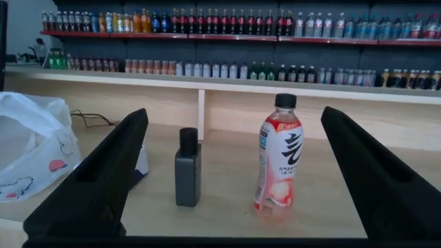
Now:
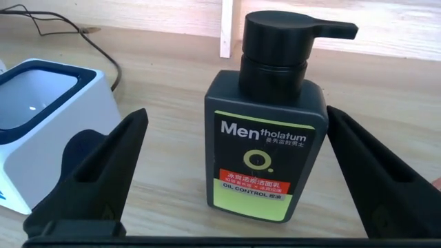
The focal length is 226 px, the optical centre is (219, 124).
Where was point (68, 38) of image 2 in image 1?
[103, 128]
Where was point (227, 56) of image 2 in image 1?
[202, 138]
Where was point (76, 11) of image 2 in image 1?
[110, 112]
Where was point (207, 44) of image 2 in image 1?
hidden
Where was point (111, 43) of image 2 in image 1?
hidden
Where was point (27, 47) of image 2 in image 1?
[82, 134]
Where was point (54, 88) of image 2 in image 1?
hidden
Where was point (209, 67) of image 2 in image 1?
hidden
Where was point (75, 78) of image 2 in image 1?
hidden
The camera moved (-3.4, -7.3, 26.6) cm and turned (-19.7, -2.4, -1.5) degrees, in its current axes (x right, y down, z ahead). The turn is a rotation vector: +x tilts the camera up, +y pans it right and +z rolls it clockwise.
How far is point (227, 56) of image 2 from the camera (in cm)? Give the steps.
Same point in image 1: (202, 138)
Lens distortion: small
With the camera's turn undone = (202, 138) rotated by (19.7, 2.4, 1.5) degrees = (212, 58)
Shift in x = 212 - 227 = -15 px
Pixels from centre = 212 - 219 = -7 px
Depth = (focal length * move right - pixels from centre * move ahead) / shift = (226 * (-3.4) - (-7) * 26.6) / (-15) = (-768.4 - (-186.2)) / (-15) = -582.2 / (-15) = 38.8 cm
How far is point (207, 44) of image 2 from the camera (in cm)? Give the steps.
Same point in image 1: hidden, so can't triangulate
Depth by eye ~ 42.8 cm
